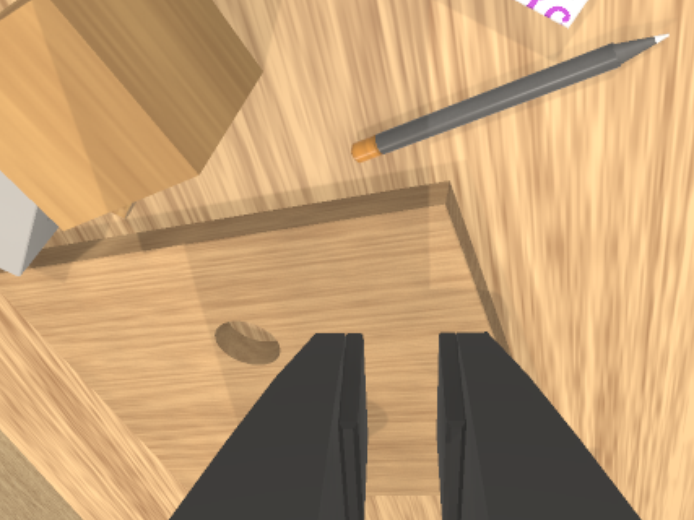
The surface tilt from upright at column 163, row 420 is 90 deg.
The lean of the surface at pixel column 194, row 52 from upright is 0 deg.
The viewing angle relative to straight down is 46 deg.
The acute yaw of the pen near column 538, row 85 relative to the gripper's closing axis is 29 deg.
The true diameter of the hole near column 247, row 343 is 3 centimeters.
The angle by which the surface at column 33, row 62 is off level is 0 deg.
